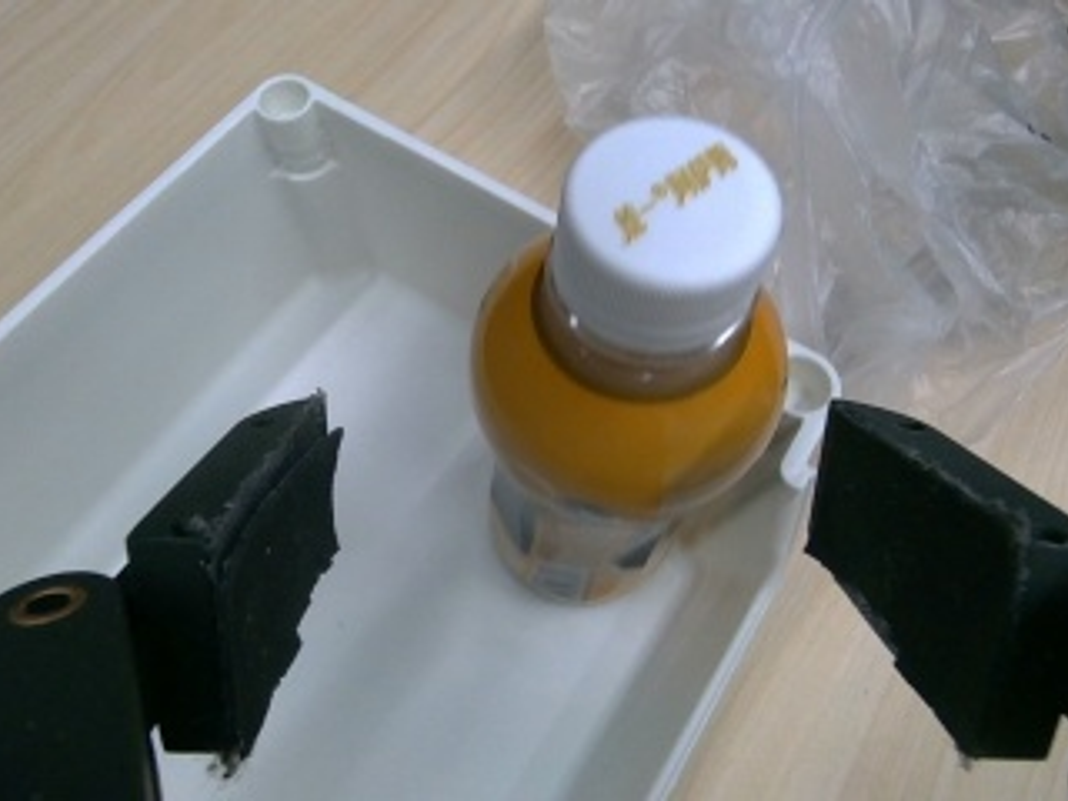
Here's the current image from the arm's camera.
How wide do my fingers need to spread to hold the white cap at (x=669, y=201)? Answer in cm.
2.7

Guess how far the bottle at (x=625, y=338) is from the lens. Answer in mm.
103

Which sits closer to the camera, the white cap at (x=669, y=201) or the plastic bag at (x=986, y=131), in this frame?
white cap

